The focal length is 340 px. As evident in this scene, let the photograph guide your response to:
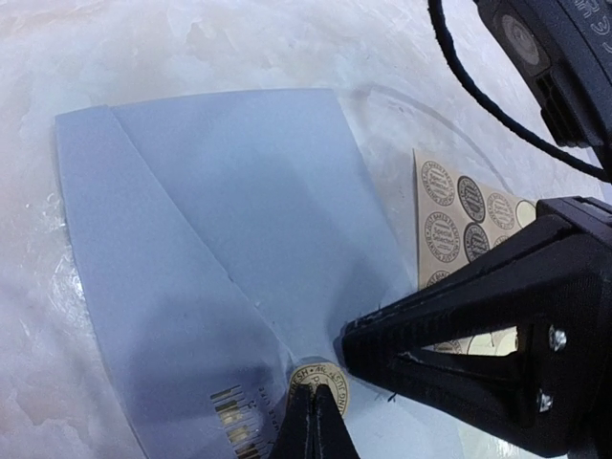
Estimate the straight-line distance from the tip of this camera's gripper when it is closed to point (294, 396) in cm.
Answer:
1.2

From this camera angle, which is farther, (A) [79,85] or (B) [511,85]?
(B) [511,85]

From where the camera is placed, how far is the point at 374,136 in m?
0.146

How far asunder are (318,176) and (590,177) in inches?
17.75

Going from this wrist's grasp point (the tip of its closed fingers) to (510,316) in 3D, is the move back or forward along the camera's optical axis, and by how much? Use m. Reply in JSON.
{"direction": "back", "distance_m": 0.027}

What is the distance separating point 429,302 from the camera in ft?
0.287

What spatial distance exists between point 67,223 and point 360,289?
0.325 ft

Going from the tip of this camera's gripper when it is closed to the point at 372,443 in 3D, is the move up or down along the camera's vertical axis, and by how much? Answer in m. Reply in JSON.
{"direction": "down", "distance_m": 0.026}

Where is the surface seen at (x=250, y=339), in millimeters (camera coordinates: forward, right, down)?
(96, -17, 33)

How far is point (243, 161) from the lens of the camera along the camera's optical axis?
0.370 ft

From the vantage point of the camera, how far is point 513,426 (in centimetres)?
7.2

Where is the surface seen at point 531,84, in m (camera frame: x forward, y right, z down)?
(0.074, 0.063, -0.041)

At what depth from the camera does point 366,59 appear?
0.535 ft

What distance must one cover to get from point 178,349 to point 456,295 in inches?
3.03

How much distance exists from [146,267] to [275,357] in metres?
0.047

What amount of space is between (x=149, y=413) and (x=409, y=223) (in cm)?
12.1

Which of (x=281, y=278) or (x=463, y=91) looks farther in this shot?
(x=463, y=91)

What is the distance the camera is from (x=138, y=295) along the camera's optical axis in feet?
0.280

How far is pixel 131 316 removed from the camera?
0.083 m

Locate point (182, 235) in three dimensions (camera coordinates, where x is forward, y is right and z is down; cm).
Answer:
(9.6, -3.7, 0.2)

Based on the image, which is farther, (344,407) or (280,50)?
(280,50)

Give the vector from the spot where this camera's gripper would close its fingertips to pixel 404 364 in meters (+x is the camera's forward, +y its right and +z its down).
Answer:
(0.000, 0.029, -0.010)

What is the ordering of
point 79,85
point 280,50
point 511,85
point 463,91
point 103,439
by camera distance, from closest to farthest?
point 103,439
point 79,85
point 280,50
point 463,91
point 511,85

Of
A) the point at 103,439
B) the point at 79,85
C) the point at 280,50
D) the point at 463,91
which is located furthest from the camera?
the point at 463,91

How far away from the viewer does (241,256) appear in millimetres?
103

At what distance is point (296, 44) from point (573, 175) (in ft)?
1.139

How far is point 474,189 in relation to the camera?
0.174 metres
